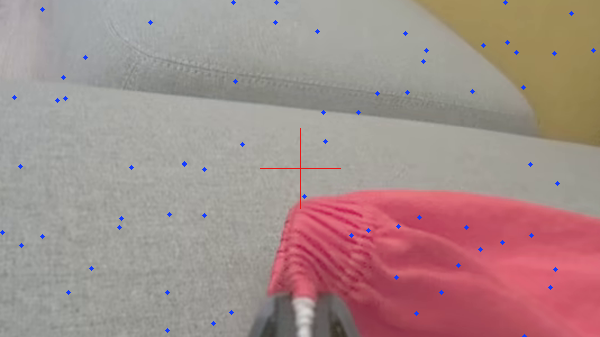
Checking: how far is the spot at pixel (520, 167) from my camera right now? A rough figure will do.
16 in, roughly.
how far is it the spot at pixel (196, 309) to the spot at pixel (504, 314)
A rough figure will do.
It's about 4 in.
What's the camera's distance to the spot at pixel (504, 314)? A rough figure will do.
Estimated at 7 in.
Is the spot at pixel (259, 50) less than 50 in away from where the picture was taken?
Yes.
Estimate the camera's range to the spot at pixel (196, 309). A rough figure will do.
About 7 in from the camera.
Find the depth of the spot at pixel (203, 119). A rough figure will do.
Its depth is about 13 in.
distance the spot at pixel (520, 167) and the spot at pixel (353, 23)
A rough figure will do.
13 in
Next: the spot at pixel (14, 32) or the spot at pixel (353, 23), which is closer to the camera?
That would be the spot at pixel (353, 23).
